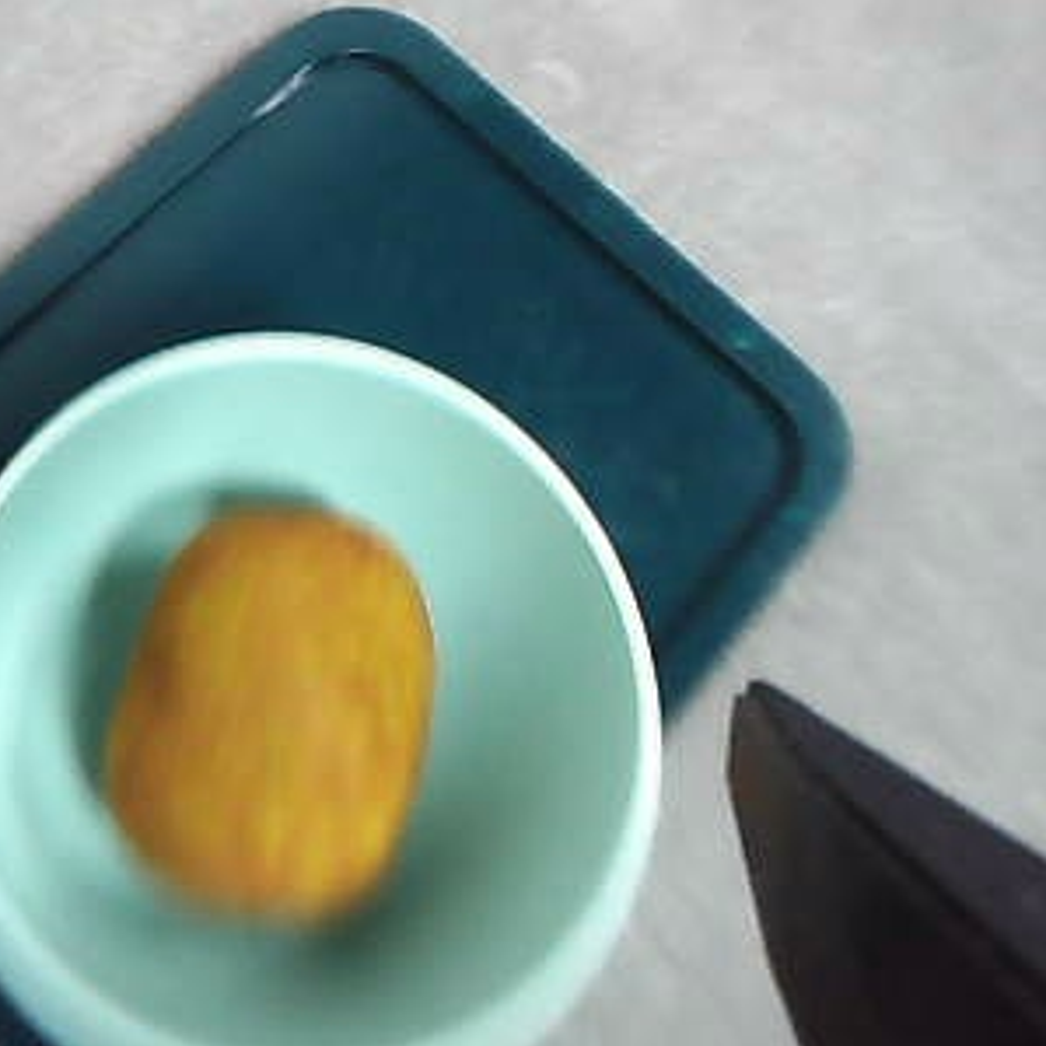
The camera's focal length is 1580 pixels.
What is the depth value of the dark flat rectangular tray?
Answer:
0.364 m
Tell me how wide the golden fruit is.
Answer:
0.053 m
What's the depth to the teal-green bowl?
Answer:
0.280 m
